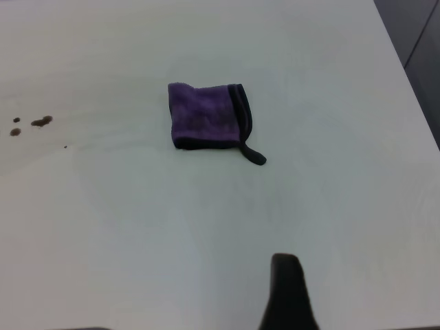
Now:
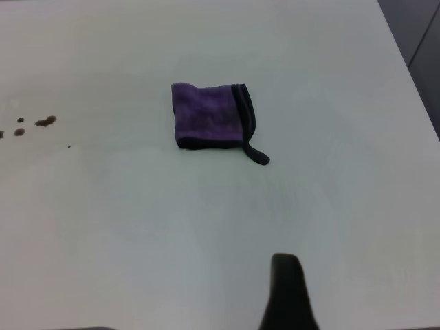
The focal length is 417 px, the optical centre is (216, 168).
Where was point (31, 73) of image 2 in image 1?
[28, 73]
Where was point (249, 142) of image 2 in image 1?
[246, 142]
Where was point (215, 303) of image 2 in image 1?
[211, 303]
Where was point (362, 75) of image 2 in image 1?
[359, 76]
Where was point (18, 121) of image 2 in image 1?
[14, 121]
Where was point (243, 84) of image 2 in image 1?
[240, 85]
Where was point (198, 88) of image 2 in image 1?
[195, 88]
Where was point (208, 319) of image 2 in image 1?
[204, 319]
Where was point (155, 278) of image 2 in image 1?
[151, 279]
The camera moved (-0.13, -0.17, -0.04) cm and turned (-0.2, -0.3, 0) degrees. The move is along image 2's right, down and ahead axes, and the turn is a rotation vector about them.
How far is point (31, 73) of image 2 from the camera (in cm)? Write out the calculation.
Same point in image 1: (28, 73)
Lens distortion: small
With the camera's turn undone = (28, 73) rotated by (0.2, 0.3, 0) degrees = (30, 72)
Shift in x = 30 - 31 = -1 px, too small to triangulate
Estimated depth: about 66.1 cm
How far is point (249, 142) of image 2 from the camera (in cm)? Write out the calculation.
Same point in image 1: (246, 142)
Lens distortion: small
With the camera's turn undone = (246, 142) rotated by (0.2, 0.3, 0) degrees = (248, 141)
Shift in x = 248 - 249 = -1 px, too small to triangulate
Estimated depth: about 58.7 cm
